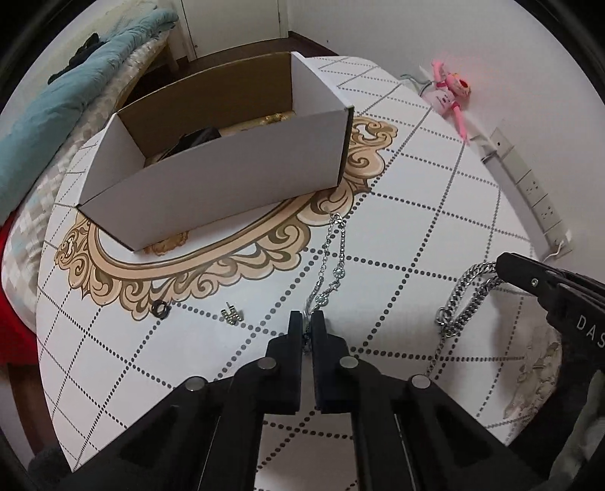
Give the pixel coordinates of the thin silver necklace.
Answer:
[336,257]

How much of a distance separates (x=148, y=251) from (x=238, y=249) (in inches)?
3.02

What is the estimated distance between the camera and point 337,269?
0.14 metres

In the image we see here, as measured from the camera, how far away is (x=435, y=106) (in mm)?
522

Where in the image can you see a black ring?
(161, 309)

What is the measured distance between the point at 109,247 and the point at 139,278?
0.06 m

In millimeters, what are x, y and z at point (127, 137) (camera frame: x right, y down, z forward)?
(-164, -111, 147)

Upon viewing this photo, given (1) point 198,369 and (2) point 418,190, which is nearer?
(1) point 198,369

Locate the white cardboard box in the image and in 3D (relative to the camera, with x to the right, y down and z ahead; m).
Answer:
(227, 181), at (-0.045, -0.044, 0.126)

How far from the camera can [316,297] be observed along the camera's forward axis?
0.449ft

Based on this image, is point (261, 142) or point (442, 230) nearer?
point (261, 142)

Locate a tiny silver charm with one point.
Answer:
(231,315)

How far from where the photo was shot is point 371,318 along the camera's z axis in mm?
131

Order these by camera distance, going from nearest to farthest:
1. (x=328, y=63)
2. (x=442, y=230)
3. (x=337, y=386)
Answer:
(x=337, y=386) < (x=442, y=230) < (x=328, y=63)

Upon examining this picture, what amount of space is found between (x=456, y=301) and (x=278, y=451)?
0.15 m

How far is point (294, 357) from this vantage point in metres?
0.08

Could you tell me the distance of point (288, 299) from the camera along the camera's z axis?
136mm

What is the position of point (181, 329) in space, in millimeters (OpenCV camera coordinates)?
(-79, 47, 129)

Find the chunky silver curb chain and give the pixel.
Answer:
(467, 311)

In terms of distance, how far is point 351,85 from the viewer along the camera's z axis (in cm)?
23.2

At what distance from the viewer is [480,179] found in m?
0.17

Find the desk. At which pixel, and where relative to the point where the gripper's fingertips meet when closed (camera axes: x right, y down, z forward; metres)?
(397, 212), offset (0.069, -0.068, 0.029)

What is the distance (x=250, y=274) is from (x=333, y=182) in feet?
0.28
